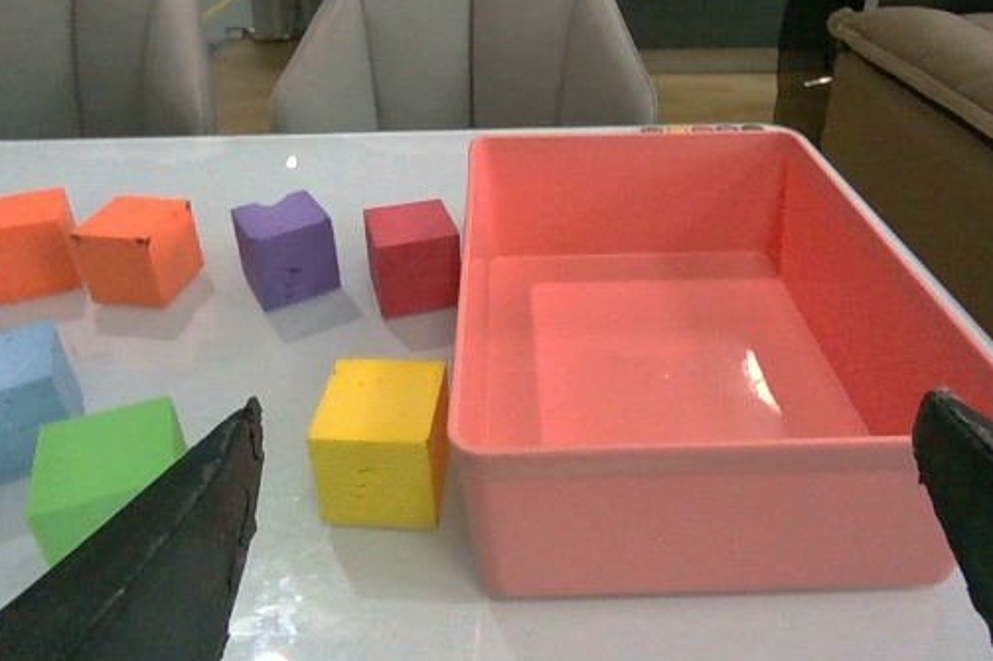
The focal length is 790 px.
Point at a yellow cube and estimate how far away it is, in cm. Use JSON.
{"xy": [380, 425], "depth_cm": 38.2}
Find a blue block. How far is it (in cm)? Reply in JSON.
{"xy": [2, 385], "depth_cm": 41.6}
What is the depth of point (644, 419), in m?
0.477
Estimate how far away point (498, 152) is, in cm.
59.7
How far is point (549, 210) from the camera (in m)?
0.620
